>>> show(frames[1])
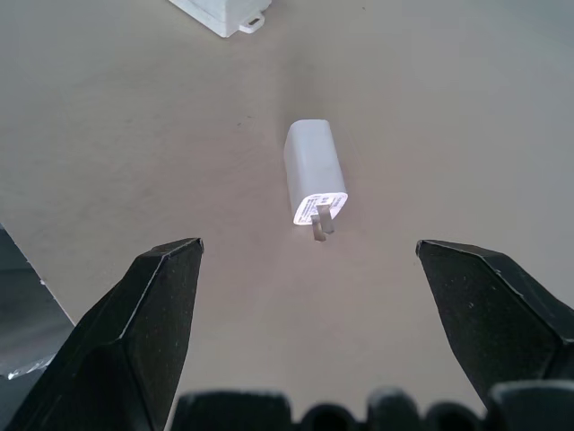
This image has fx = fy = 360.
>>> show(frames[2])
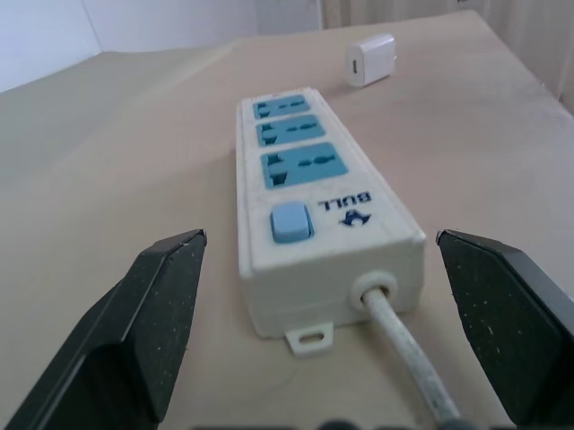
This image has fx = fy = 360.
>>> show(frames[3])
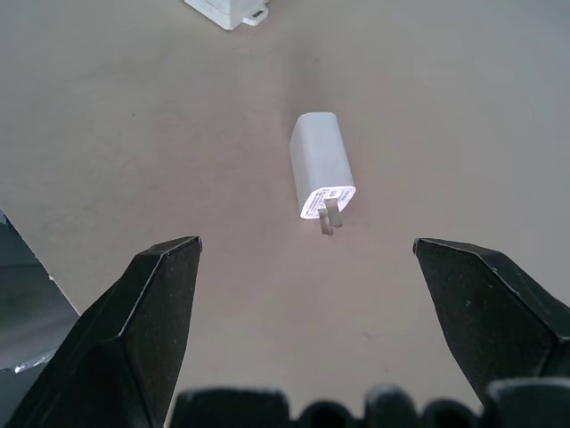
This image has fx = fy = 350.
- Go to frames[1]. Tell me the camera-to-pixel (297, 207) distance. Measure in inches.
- Roughly 7.6 in.
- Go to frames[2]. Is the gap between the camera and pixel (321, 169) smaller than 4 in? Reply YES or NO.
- NO.
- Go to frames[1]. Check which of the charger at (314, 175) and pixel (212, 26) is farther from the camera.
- Pixel (212, 26) is the farther one.
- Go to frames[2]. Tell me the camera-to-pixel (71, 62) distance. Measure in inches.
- Close to 28.7 in.
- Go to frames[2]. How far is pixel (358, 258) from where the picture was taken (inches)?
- Its depth is about 4.0 in.
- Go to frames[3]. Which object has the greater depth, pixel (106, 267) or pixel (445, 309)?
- Pixel (106, 267) is further away.
